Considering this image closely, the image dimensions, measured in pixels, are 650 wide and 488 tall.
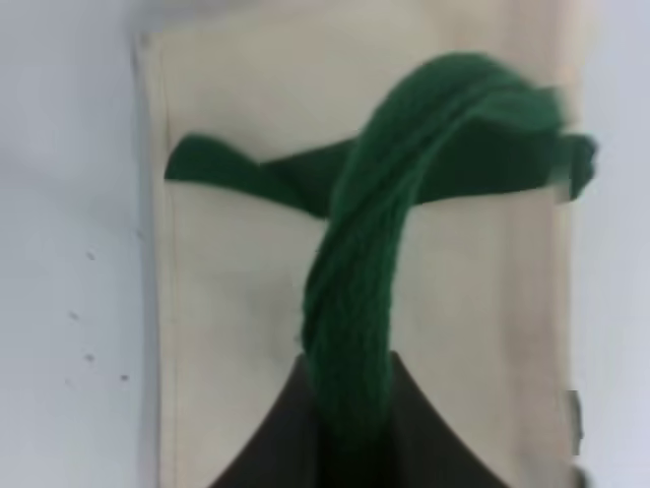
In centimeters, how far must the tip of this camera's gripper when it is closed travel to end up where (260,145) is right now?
25.7

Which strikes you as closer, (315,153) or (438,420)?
(438,420)

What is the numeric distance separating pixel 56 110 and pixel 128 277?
0.344ft

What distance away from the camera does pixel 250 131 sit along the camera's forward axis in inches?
14.18

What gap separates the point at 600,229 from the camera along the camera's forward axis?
1.228 feet

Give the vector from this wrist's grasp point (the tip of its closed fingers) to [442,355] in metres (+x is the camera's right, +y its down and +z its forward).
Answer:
(0.063, 0.034, 0.242)

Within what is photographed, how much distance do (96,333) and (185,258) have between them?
2.68 inches

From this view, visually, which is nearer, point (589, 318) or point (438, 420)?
point (438, 420)

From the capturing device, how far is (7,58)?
0.358 meters

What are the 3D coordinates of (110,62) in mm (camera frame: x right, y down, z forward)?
(-128, -108, 362)

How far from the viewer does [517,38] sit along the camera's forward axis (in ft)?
1.206

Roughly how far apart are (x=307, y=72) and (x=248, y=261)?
0.116 metres

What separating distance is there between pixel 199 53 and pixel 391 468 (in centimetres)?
32.0

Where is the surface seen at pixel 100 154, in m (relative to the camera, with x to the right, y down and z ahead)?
(-0.135, -0.055, 0.363)

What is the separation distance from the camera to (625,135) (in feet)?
1.230

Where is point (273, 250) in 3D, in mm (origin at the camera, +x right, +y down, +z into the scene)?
(-34, 2, 365)

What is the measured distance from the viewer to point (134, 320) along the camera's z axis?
36.6 cm

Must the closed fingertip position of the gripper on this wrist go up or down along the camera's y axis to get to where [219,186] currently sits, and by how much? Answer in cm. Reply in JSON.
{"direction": "up", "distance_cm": 6.6}

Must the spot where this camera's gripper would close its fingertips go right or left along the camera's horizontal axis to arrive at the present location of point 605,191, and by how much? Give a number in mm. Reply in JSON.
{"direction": "right", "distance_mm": 162}

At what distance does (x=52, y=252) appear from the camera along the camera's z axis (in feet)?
1.188

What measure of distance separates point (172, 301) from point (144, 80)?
0.427 ft

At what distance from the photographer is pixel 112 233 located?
1.195 ft

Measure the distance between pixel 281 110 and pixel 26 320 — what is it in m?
0.192

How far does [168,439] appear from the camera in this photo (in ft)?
1.188
